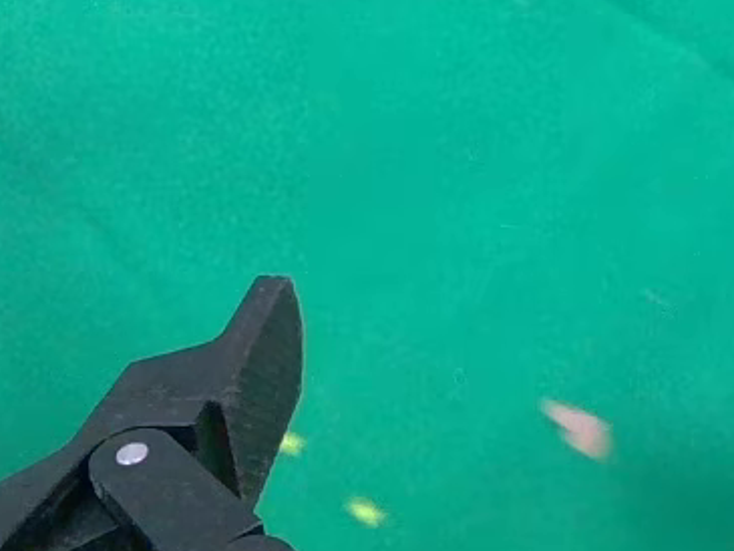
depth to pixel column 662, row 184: 0.44m
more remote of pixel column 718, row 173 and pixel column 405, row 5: pixel column 405, row 5
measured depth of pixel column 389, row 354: 0.48m
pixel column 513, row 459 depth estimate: 0.43m
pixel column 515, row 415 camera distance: 0.44m
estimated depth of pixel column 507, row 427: 0.43m
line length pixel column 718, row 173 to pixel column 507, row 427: 0.17m
